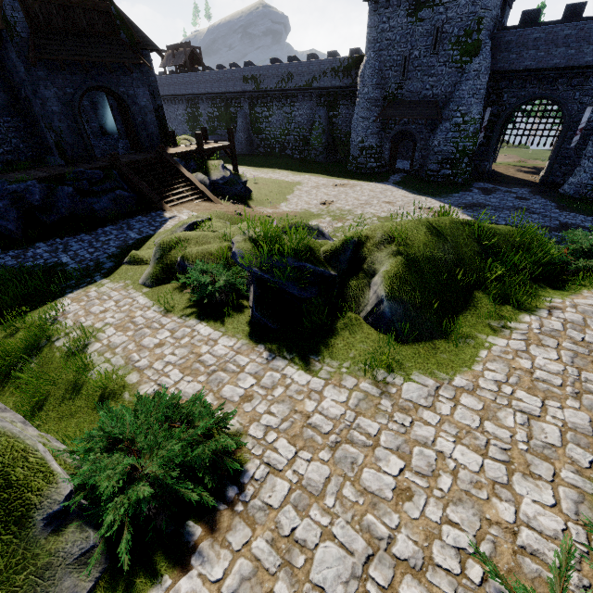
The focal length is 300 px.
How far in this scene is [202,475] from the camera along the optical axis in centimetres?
416

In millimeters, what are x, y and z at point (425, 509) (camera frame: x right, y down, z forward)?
(1568, 2579, 3596)

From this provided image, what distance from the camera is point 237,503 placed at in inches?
150

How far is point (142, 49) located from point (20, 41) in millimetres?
8316

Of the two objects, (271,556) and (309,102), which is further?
(309,102)

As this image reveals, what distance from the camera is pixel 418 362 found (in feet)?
18.3

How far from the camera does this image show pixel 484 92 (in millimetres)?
24734

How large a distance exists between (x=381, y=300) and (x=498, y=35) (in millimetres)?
31373

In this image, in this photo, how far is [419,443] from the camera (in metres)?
4.29

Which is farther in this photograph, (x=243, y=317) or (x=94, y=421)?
(x=243, y=317)

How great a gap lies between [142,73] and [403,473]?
24.8 m

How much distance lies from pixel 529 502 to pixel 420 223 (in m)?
6.32

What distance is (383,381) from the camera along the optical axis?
5293 mm

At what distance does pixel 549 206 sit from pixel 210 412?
27437mm

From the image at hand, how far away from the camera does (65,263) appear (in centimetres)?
1122

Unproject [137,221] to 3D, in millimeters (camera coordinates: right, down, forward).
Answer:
(-7888, -3703, 14719)

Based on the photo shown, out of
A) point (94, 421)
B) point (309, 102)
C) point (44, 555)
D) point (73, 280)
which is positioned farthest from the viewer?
point (309, 102)

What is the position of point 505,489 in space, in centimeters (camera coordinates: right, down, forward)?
(260, 241, 369)

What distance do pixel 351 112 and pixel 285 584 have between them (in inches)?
1558

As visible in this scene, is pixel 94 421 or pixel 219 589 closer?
pixel 219 589

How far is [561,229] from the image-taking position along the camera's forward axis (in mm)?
17859

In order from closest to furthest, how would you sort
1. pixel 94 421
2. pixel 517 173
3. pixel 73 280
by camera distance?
1. pixel 94 421
2. pixel 73 280
3. pixel 517 173

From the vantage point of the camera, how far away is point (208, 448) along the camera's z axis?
4160 millimetres
